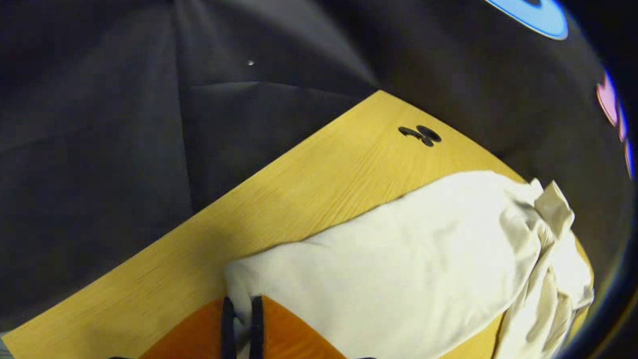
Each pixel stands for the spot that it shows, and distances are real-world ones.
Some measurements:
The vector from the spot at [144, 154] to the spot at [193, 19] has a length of 32.7 cm.
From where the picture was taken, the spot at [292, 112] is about 54.8 cm away.
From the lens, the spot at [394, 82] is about 51.6 cm away.
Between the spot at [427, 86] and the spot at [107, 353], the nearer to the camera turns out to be the spot at [107, 353].
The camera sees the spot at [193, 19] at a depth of 35.4 cm.
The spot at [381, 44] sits 45.3 cm from the camera.
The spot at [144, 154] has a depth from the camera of 42.3 cm.
